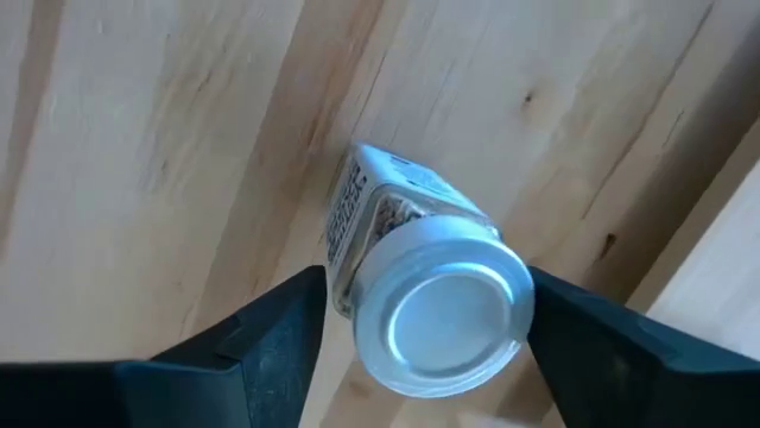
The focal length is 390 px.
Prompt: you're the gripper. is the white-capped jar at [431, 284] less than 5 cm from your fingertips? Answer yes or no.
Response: Yes.

